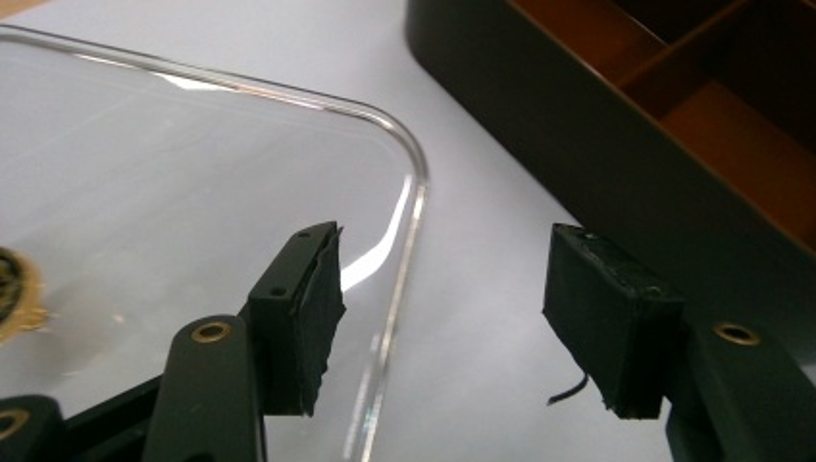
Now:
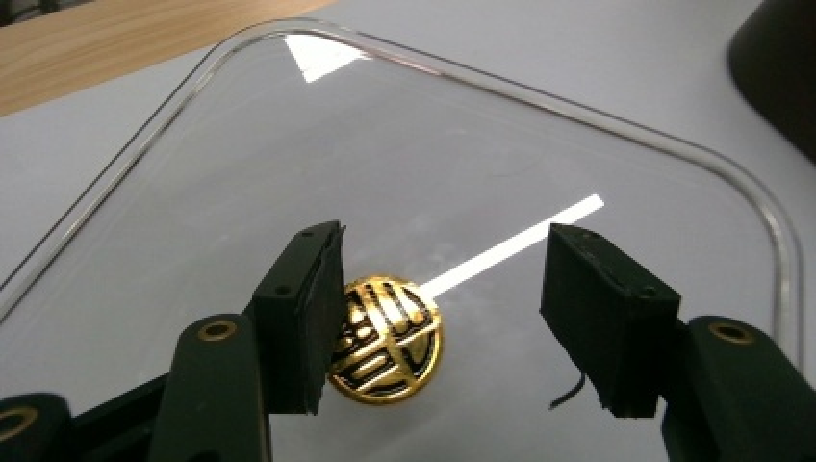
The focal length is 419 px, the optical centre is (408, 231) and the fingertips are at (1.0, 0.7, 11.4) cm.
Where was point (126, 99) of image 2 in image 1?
out of view
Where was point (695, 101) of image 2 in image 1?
[368, 64]
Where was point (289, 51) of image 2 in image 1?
out of view
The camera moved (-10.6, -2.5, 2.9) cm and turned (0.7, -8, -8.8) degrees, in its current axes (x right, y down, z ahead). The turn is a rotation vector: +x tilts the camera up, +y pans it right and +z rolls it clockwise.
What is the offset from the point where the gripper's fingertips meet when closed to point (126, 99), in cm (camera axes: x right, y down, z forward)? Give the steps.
Same point in image 1: out of view, so can't triangulate
Depth by eye ≈ 18.3 cm
Right of the camera ≈ -12.5 cm
Down from the camera ≈ -5.8 cm
From the fingertips = (right, down, depth) − fingertips = (-12.5, -5.8, 18.3) − (1.0, 0.7, 11.4) = (-13.5, -6.5, 6.9) cm
If I closed now, would that point be between the fingertips? no
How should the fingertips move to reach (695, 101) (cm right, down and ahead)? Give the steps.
Same point in image 1: (368, 64)
Lens distortion: small
Without the rotation = (368, 64) rotated by (-0.7, 8, 8.8) degrees = (452, 70)
Disparity in x = 452 − 695 = -243 px
Pixels from centre = 452 − 408 = 44 px
Depth = (focal length × move right − pixels from centre × move ahead) ÷ disparity = (419 × (-10.6) − 44 × 2.9) ÷ (-243) = (-4441.4 − 127.6) ÷ (-243) = -4569 ÷ (-243) = 18.8 cm
Right of the camera = (x − centre x) × depth ÷ focal length = (695 − 408) × 18.8 ÷ 419 = 12.9 cm
Down from the camera = (y − centre y) × depth ÷ focal length = (101 − 231) × 18.8 ÷ 419 = -5.8 cm
From the fingertips = (right, down, depth) − fingertips = (12.9, -5.8, 18.8) − (1.0, 0.7, 11.4) = (11.9, -6.5, 7.4) cm
If I closed now, would that point be between the fingertips? no
